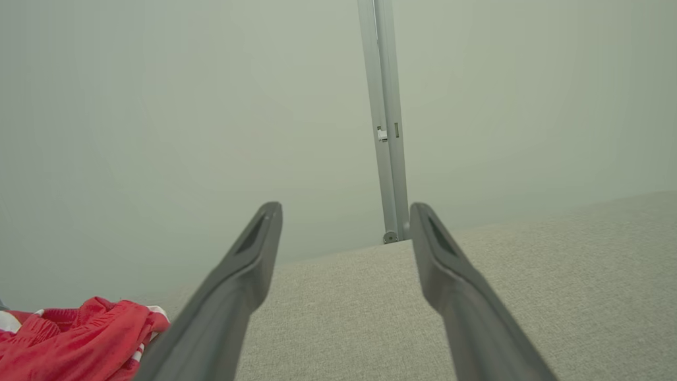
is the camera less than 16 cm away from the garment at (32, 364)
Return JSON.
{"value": false}
